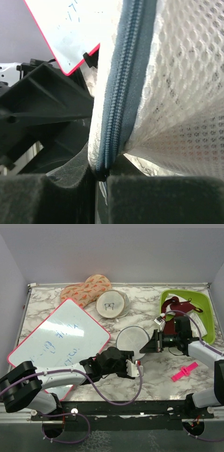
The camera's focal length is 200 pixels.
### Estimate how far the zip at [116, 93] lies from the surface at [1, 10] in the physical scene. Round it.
Approx. 75 cm.

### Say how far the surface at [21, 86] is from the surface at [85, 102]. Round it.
Approx. 6 cm.

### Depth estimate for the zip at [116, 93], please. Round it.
Approx. 8 cm.

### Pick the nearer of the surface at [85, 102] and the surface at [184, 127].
The surface at [184, 127].

